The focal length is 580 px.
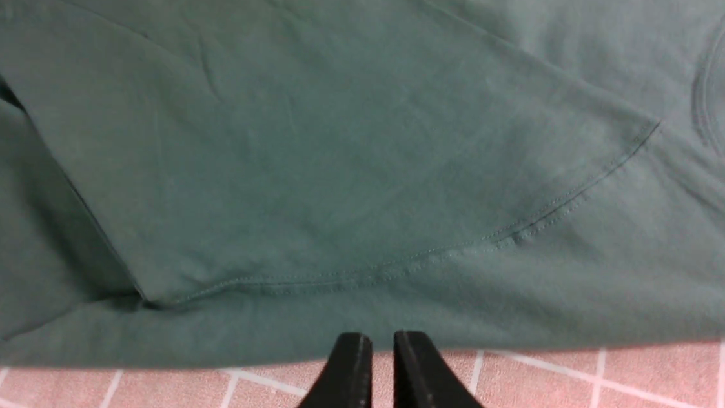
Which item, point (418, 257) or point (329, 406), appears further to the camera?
point (418, 257)

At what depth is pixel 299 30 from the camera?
327 millimetres

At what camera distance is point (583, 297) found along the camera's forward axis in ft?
0.871

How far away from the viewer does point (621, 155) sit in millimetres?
296

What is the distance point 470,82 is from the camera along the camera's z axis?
1.038 feet

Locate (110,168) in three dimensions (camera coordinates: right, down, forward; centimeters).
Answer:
(-12.8, -1.8, 29.9)

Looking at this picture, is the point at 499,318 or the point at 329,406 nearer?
the point at 329,406

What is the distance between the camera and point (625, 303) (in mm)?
264

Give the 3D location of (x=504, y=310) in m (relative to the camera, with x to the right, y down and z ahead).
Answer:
(0.064, 0.049, 0.265)

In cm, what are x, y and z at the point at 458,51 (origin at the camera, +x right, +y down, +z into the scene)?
(5.2, -8.3, 32.5)

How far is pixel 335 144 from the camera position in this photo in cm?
30.4

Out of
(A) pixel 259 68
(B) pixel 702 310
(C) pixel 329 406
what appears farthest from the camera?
(A) pixel 259 68

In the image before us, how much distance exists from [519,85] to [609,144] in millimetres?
56

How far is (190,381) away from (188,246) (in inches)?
2.52

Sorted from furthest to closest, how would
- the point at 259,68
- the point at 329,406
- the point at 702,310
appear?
the point at 259,68, the point at 702,310, the point at 329,406

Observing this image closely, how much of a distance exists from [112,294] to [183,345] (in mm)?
44

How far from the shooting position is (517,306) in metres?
0.265

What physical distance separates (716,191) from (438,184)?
13.4cm

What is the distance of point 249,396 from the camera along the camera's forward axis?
256 millimetres

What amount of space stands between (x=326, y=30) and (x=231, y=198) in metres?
0.109

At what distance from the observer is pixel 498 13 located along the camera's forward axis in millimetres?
335

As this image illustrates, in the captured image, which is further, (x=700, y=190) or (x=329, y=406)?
(x=700, y=190)

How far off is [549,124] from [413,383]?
240 mm
